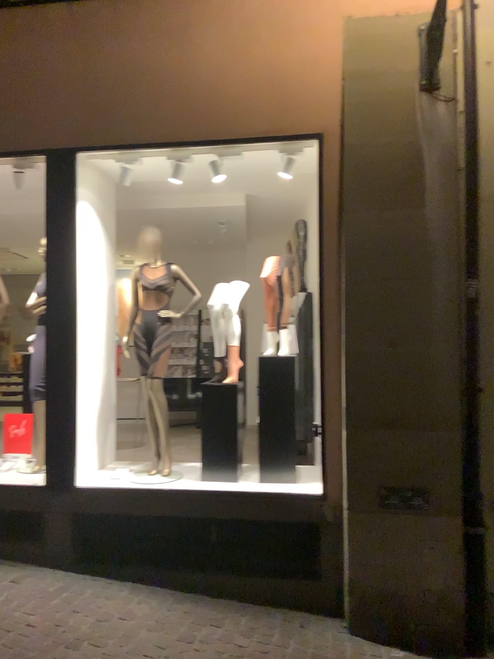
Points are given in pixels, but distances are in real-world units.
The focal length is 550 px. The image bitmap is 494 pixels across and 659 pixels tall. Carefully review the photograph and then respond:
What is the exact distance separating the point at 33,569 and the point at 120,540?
603mm

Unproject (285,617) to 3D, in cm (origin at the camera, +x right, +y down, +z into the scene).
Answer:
(25, 183, 339)

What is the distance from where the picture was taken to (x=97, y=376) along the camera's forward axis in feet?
14.0

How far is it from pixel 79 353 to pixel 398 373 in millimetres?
2263

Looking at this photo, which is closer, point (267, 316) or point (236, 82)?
point (236, 82)

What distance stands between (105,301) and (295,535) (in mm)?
2340

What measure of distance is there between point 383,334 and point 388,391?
36 cm

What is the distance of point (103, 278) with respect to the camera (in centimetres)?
444

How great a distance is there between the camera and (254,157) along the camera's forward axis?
3879mm

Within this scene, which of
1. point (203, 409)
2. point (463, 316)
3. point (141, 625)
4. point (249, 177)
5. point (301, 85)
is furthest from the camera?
point (249, 177)

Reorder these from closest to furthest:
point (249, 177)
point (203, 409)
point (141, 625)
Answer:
point (141, 625)
point (203, 409)
point (249, 177)

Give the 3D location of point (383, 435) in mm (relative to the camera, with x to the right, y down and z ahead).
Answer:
(856, 702, 3404)

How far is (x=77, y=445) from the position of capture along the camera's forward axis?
3.93m

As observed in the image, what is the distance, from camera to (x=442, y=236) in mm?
3457

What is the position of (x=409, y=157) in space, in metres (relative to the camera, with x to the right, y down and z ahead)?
(1.05, -1.06, 3.52)

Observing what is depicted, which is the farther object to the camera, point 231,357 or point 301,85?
point 231,357

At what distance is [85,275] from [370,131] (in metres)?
2.28

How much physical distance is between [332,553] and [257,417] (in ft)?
3.31

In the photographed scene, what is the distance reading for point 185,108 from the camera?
3779mm

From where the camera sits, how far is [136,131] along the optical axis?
3.83 meters

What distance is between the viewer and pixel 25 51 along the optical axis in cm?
395

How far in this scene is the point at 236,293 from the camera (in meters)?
4.13

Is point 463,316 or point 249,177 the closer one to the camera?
point 463,316
